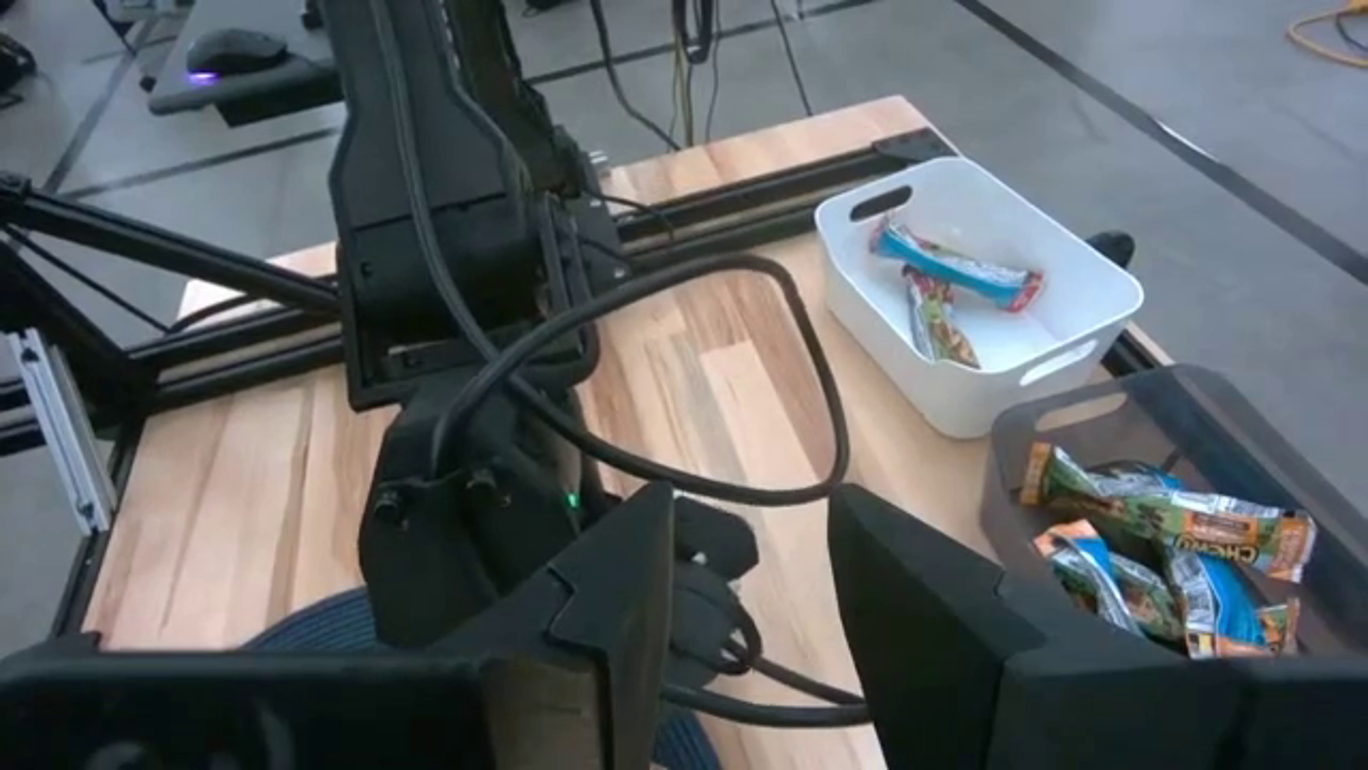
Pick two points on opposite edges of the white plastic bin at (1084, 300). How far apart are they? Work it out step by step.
Real size: about 16.5 cm
Edge pixels: (891, 377), (1021, 199)
Apparent size = sqrt((1021 - 891)^2 + (377 - 199)^2) = 220 px
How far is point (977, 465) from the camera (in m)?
0.46
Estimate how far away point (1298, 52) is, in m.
2.26
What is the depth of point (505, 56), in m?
0.44
